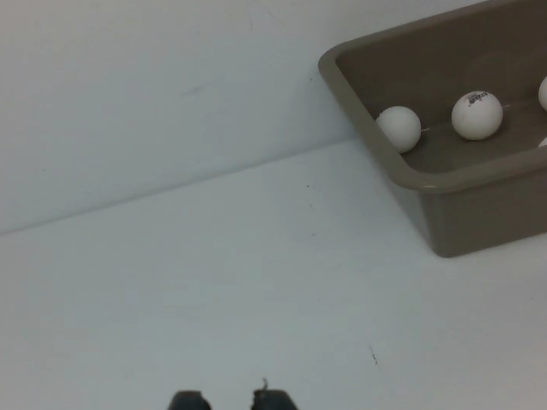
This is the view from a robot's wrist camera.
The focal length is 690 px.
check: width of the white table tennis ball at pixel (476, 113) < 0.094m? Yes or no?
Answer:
yes
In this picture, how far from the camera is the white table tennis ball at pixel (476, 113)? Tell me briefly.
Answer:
0.568m.
